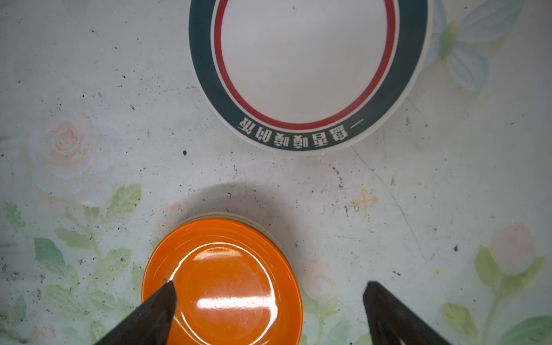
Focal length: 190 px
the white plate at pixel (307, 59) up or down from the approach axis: Up.
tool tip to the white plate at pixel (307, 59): 16.3cm.
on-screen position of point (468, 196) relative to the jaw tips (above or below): Above.
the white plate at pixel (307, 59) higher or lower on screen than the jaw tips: Higher.
